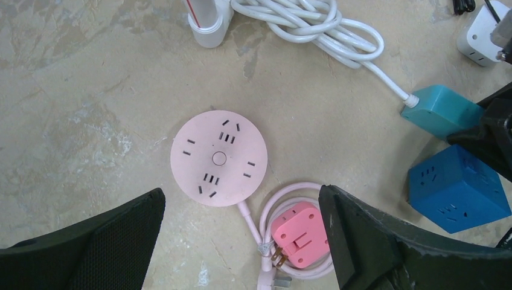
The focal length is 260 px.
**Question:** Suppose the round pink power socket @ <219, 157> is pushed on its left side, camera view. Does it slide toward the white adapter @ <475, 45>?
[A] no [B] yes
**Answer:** B

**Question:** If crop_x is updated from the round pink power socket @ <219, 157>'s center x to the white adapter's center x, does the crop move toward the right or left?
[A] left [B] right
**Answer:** B

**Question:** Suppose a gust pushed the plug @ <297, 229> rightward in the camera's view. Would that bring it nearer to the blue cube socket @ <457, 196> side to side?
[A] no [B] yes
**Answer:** B

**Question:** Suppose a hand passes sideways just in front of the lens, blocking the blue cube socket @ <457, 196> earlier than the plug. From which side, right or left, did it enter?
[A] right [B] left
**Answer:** A

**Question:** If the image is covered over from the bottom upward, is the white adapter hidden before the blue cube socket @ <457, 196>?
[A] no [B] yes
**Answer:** A

